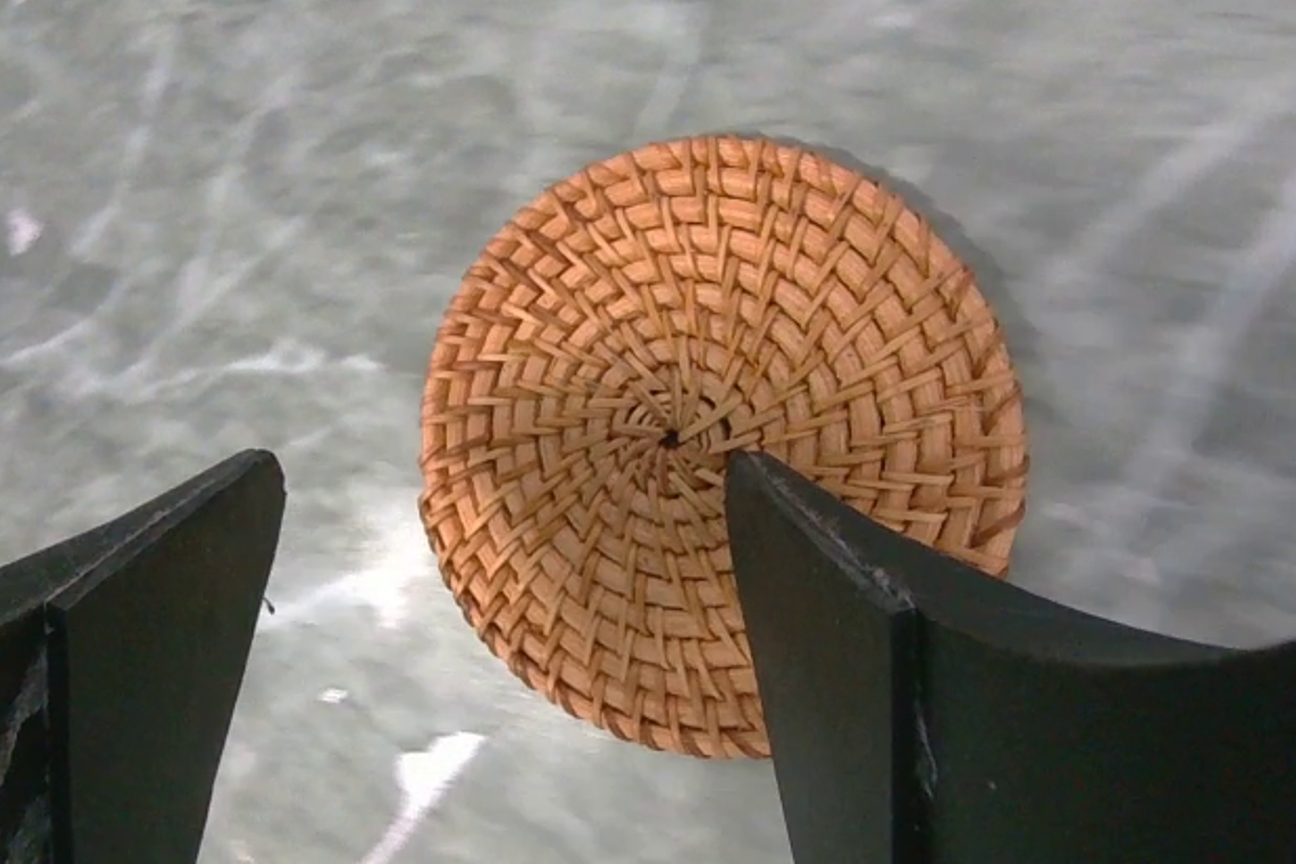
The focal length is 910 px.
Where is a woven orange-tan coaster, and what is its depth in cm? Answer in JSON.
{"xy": [722, 426], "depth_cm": 15.6}
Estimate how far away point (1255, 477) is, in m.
0.13
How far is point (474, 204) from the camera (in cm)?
18.6
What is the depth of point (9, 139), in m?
0.25
